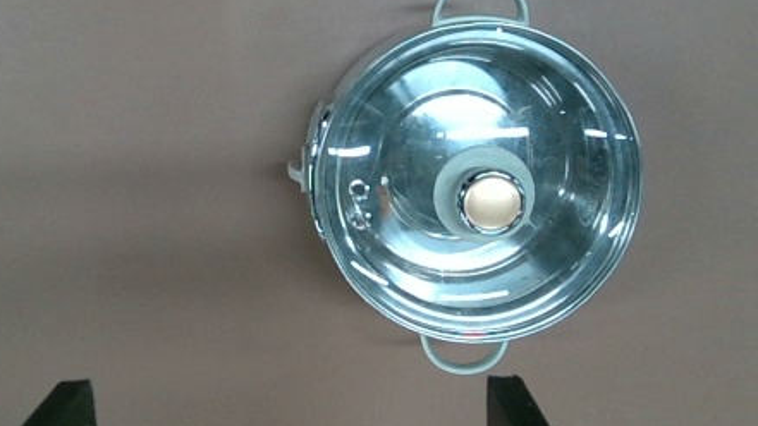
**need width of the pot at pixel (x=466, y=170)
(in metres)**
around 0.246 metres

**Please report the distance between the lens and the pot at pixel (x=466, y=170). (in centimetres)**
around 45.8 centimetres

